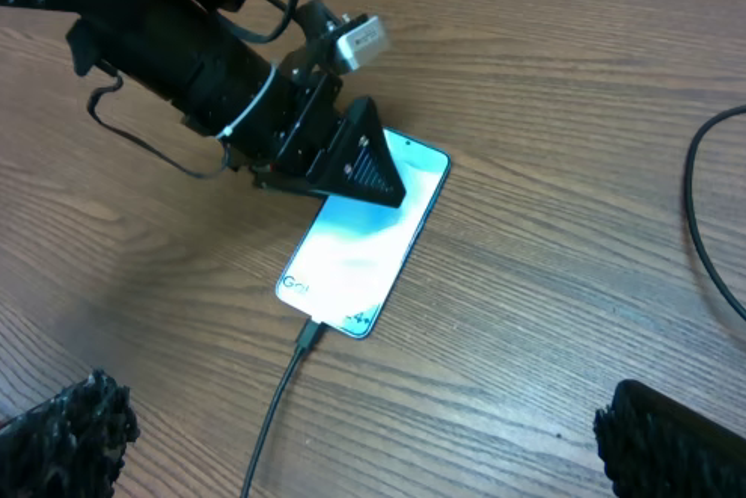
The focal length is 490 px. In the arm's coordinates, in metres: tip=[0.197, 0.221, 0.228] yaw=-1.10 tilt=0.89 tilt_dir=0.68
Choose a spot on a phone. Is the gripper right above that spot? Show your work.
Phone: pixel (345, 264)
Spot straight below the gripper: (471, 437)
Gap right in the picture ≈ -0.084 m
Gap up in the picture ≈ 0.120 m
Picture right, in the arm's axes = (cos(yaw), sin(yaw)) = (cos(-1.10), sin(-1.10)) = (0.454, -0.891)
Picture up, in the arm's axes = (-sin(yaw), cos(yaw)) = (0.891, 0.454)
Move = gap right × picture right + gap up × picture up = -0.084 × (0.454, -0.891) + 0.120 × (0.891, 0.454) = (0.069, 0.129) m
Target = tip + move = (0.197, 0.221) + (0.069, 0.129) = (0.266, 0.350) m
Length of the move = √(0.069² + 0.129²) = 0.146 m
Lined up (within 0.02 m)? 0.146 ≥ 0.02, so no
